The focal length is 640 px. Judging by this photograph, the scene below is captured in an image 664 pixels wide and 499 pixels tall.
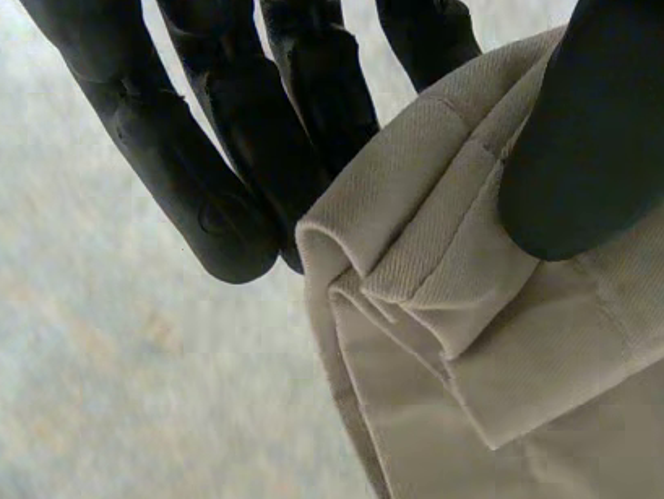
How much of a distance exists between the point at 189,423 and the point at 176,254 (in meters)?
0.179

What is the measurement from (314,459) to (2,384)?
325 mm

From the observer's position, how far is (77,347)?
67.1 centimetres

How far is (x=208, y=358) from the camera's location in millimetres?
688

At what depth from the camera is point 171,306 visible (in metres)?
0.686

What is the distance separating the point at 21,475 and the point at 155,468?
12.8cm

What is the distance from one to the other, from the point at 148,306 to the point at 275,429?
18.7 cm

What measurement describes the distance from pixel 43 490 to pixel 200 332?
0.725ft

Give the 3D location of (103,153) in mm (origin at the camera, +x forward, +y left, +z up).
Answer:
(686, 234, 98)

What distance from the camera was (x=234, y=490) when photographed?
26.88 inches

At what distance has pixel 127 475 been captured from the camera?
67.1 cm

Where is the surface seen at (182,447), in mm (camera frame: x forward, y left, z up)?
(679, 157, -210)

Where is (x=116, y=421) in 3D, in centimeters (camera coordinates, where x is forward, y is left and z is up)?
(67.2, 22.2, -17.8)

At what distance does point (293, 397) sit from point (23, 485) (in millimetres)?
281

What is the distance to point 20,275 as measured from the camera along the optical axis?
0.667 metres

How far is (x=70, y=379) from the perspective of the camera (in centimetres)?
66.9

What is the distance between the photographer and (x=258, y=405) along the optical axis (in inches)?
27.18

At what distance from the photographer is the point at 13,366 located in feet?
2.174
